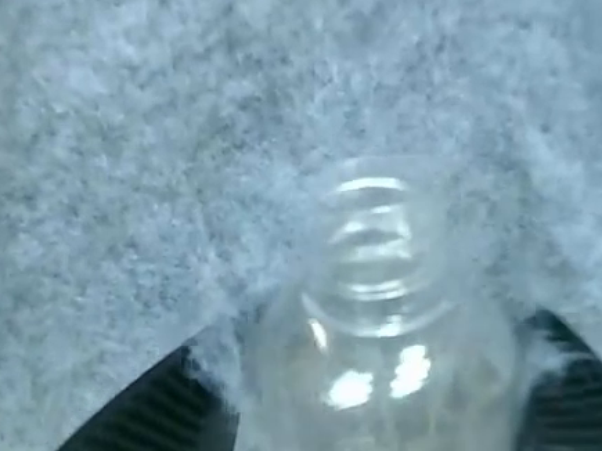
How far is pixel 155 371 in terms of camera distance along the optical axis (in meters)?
0.107

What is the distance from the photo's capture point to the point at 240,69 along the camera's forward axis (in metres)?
0.092

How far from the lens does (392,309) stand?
109mm

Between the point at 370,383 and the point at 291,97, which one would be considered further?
the point at 370,383

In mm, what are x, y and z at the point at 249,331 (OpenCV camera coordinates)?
(-9, 20, 115)

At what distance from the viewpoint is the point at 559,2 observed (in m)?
0.087

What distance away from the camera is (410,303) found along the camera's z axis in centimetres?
10.8

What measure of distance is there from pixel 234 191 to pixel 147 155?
0.049 feet

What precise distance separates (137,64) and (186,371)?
0.173 ft

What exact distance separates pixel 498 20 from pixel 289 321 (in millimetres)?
60

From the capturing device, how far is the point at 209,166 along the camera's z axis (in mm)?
100

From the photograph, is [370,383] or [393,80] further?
[370,383]

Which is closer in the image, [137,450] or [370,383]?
[137,450]

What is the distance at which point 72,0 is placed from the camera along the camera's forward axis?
0.285 ft

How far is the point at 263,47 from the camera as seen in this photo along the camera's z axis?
90mm

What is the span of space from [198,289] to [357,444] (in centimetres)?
4.4

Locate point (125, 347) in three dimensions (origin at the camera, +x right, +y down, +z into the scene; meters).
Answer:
(-0.034, 0.024, 0.120)

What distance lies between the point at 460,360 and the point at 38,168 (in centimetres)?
7.9

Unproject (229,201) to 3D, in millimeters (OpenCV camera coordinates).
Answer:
(-12, -4, 103)

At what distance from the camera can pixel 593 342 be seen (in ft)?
0.389

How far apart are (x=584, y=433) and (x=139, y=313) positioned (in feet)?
0.251
